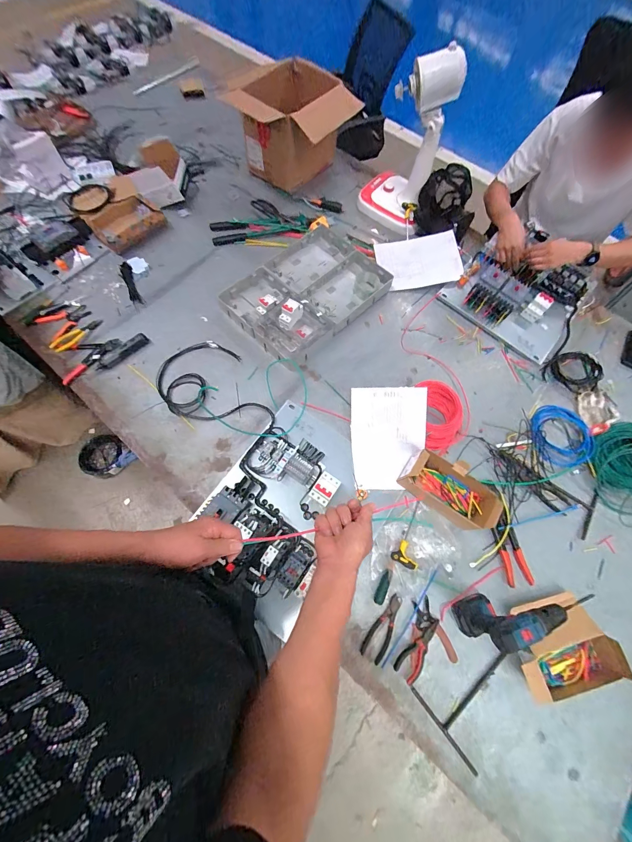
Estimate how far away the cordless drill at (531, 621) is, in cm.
70.2
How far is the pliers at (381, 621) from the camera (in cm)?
77.8
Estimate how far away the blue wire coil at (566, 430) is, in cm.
96.2
